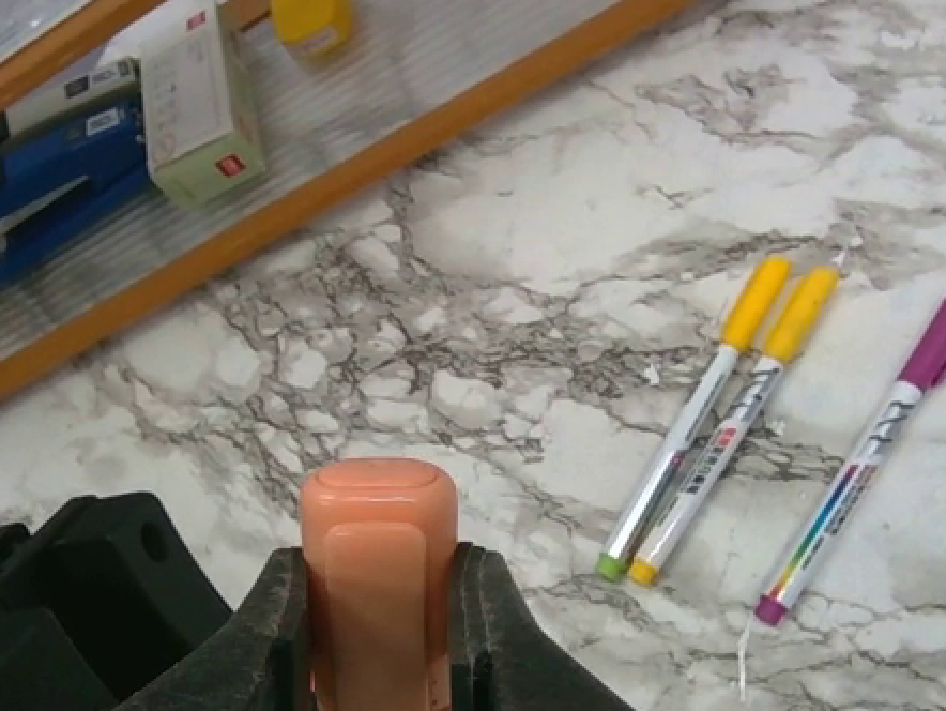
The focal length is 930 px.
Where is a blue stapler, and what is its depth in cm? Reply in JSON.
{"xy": [33, 191], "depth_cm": 53.4}
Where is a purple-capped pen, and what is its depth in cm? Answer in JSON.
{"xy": [940, 343], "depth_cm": 33.0}
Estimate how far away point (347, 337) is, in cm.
45.7
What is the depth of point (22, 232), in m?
0.564
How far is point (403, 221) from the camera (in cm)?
47.0
